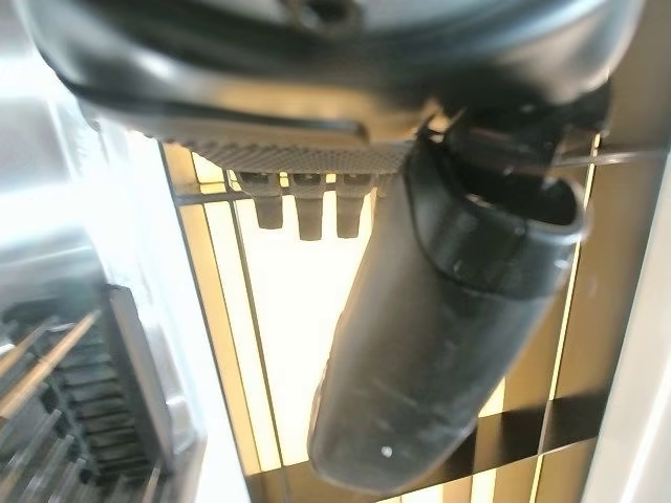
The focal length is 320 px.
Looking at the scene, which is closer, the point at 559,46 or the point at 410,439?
the point at 559,46

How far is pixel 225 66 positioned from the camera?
0.146 ft

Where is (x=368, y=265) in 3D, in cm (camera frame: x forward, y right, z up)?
(6.4, 0.4, 0.0)

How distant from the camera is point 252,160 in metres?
0.076

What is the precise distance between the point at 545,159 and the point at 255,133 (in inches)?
1.97

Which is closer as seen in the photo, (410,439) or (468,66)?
(468,66)

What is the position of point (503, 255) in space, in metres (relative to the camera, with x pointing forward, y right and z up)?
(0.049, 0.024, 0.002)

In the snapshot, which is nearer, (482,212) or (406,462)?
(482,212)

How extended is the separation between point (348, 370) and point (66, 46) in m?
0.071

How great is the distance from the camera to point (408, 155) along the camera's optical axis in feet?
0.187

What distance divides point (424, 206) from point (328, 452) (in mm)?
65

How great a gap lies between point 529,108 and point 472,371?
0.152 ft

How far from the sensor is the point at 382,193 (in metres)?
0.110

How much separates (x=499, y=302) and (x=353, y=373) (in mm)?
33

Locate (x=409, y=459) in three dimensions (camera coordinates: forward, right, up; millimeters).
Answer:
(73, 14, -44)

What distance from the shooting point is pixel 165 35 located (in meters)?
0.041

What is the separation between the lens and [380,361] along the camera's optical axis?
6.4 cm

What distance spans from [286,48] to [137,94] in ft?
0.081

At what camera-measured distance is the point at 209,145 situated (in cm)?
6.6

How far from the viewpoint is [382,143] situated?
61 millimetres

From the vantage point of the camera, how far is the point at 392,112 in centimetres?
5.1
